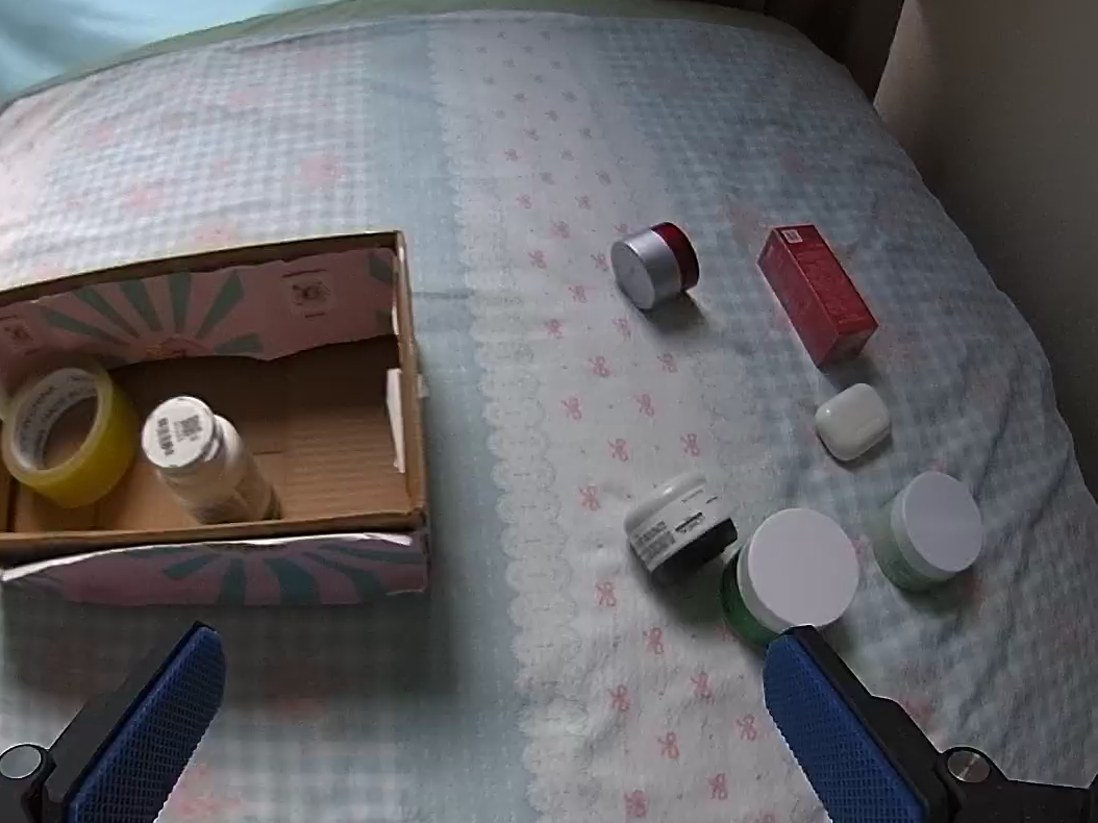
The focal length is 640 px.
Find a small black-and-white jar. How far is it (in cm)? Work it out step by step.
Location: (680, 528)
Opposite edges: (634, 556), (720, 502)
Size in the image = sqrt((720 - 634)**2 + (556 - 502)**2) = 102 px
Real size ~ 5.3 cm
Distance = focal length * real size / size in the image = 640 * 5.3 / 102 = 33.3 cm
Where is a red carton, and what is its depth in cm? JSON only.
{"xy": [818, 294], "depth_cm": 39.0}
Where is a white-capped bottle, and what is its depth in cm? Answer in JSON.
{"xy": [206, 460], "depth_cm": 26.8}
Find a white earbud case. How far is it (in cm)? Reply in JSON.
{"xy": [852, 421], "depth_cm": 37.0}
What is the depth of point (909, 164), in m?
0.532
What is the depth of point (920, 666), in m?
0.306
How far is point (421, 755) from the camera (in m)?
0.295
